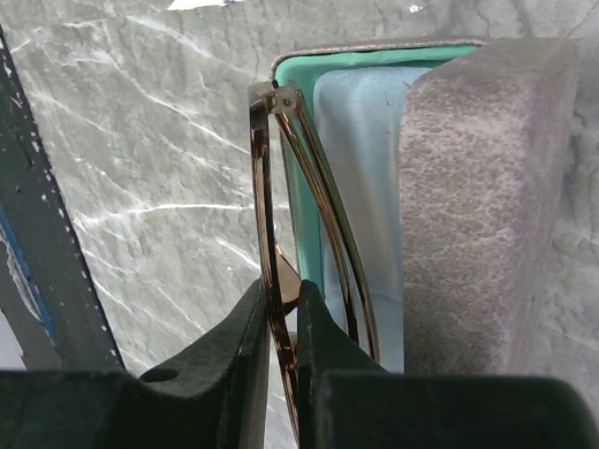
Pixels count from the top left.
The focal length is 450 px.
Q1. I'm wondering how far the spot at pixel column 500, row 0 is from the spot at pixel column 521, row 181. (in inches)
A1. 3.3 in

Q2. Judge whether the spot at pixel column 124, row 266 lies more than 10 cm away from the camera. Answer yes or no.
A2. yes

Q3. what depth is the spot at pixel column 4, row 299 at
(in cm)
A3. 33.3 cm

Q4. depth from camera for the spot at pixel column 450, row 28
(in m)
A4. 0.128 m

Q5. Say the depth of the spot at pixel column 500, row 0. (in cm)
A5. 12.0 cm

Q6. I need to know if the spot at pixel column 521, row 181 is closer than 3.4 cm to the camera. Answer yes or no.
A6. no

